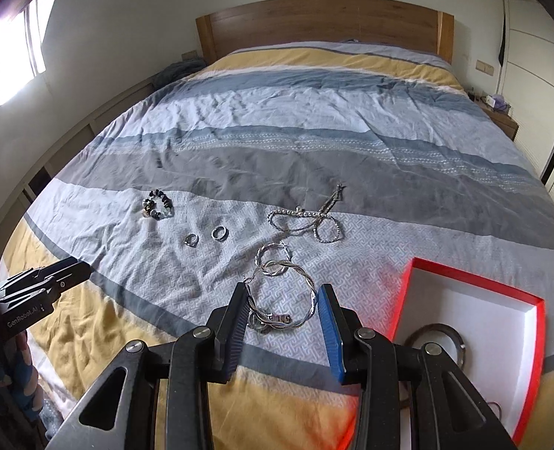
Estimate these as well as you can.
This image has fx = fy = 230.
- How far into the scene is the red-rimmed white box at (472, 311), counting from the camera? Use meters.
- 0.167 meters
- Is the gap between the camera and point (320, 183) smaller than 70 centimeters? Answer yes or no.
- Yes
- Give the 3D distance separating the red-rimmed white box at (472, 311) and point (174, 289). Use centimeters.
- 34.4 centimeters
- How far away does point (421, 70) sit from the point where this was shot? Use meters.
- 0.803 meters
